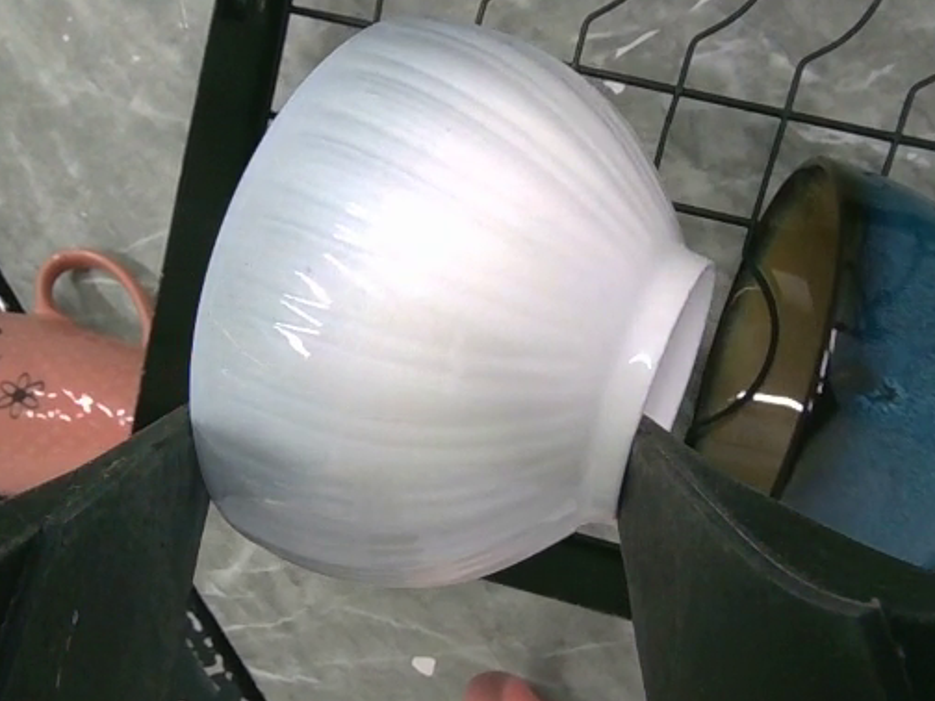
Tell me whether the dark blue bowl near 924,407 is left or right of the round white ceramic bowl near 440,293 in the image.
right
Is the round white ceramic bowl near 440,293 slimmer than 0.1 m? Reply YES or NO.
YES
For moving the dark blue bowl near 924,407 to the round white ceramic bowl near 440,293, state the direction in the image: up or down.
up
